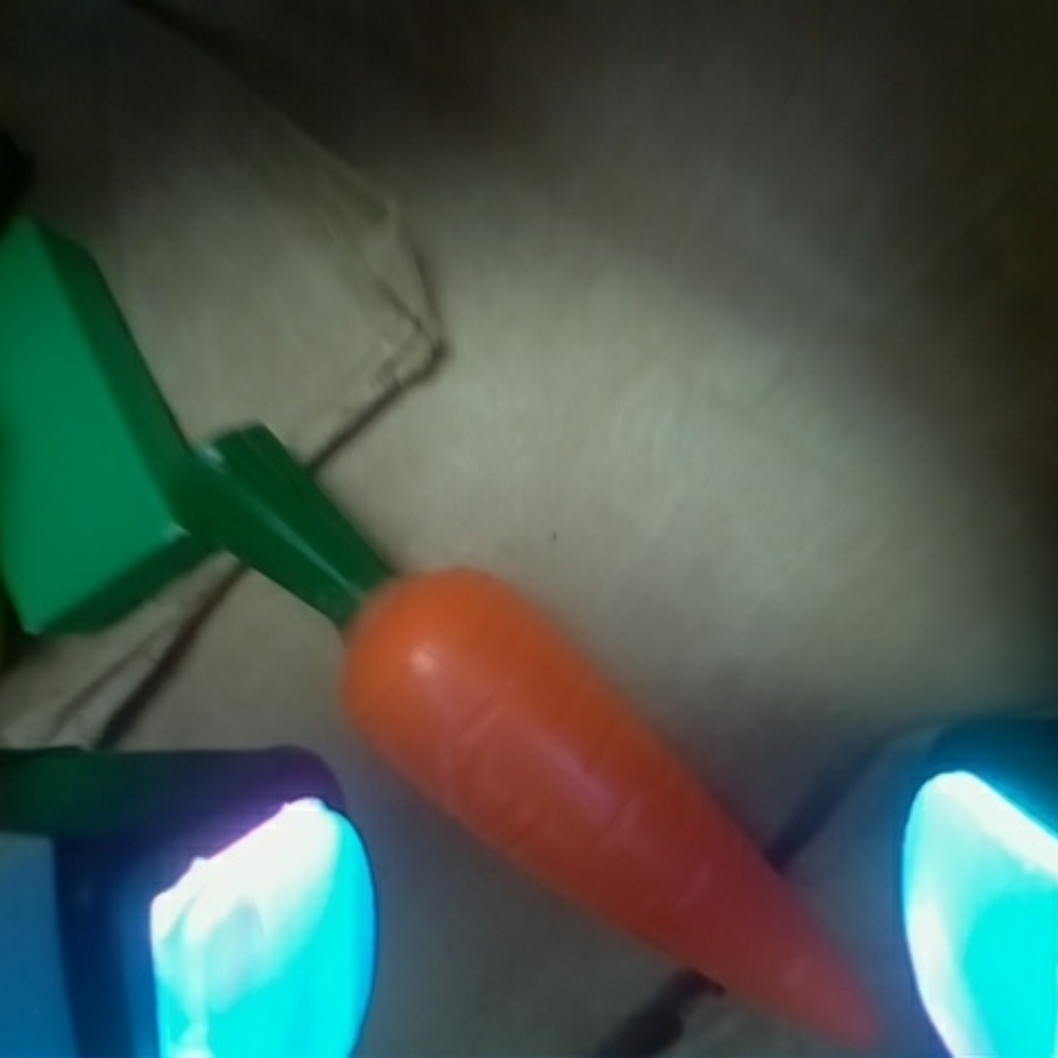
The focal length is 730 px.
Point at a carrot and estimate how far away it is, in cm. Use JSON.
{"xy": [468, 688], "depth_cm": 9.0}
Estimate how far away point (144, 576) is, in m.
0.103
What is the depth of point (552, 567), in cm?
11.4
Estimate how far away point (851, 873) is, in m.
0.112
